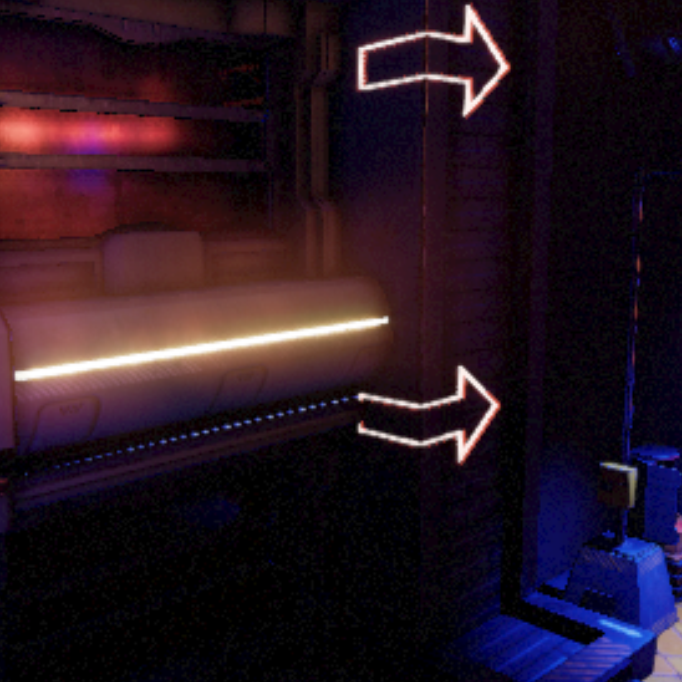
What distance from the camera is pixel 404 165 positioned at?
8.75 metres

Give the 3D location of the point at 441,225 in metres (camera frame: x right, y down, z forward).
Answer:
(0.96, -1.23, 8.92)

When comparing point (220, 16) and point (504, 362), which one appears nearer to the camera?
point (220, 16)

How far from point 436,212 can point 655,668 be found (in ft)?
19.8

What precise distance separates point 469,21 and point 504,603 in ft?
23.5

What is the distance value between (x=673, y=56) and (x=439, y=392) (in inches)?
247

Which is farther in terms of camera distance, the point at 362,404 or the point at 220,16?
the point at 362,404

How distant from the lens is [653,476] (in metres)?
12.0

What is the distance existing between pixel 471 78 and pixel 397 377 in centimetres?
345

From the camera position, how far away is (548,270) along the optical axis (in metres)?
11.5

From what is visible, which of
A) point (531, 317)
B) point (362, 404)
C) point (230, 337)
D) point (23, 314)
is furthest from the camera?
point (531, 317)

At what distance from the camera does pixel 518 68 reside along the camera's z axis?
10.2 m

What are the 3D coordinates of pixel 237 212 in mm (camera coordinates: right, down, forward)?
(-1209, -1439, 8874)

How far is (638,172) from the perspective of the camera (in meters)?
10.8

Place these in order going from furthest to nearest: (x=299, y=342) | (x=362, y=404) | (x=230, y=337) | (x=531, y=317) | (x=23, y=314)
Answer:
(x=531, y=317)
(x=362, y=404)
(x=299, y=342)
(x=230, y=337)
(x=23, y=314)

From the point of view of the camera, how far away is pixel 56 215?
713cm

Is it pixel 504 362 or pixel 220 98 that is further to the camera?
pixel 504 362

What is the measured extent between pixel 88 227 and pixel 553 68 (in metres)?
6.03

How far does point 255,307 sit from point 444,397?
9.69ft

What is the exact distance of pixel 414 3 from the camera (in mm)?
8456

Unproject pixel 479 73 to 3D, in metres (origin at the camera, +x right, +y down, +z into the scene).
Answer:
(1.43, -3.02, 9.57)

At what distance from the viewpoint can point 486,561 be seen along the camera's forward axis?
10698mm

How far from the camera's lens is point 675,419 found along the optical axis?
600 inches
